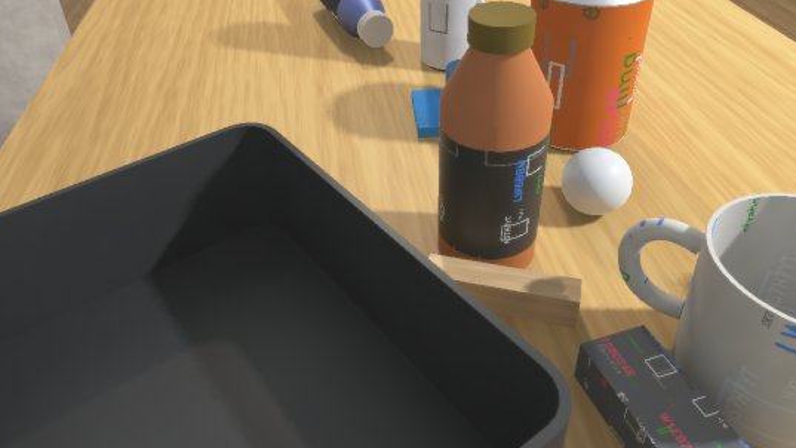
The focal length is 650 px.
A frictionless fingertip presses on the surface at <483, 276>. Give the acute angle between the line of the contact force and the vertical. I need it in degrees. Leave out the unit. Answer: 1
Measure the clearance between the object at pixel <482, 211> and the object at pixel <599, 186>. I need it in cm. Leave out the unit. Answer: 2.7
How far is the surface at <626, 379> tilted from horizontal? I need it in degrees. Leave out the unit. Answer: 0
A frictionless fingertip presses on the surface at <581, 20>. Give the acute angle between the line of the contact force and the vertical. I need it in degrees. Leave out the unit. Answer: 90
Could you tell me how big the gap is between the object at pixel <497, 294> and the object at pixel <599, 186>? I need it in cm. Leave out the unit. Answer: 6.2
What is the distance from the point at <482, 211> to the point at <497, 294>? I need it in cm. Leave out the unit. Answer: 4.2
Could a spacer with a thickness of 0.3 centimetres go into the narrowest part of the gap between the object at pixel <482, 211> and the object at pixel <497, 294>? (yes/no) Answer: Yes.
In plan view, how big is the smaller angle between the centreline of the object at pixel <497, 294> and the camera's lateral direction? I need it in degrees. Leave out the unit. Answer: 15
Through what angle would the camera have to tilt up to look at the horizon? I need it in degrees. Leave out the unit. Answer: 40
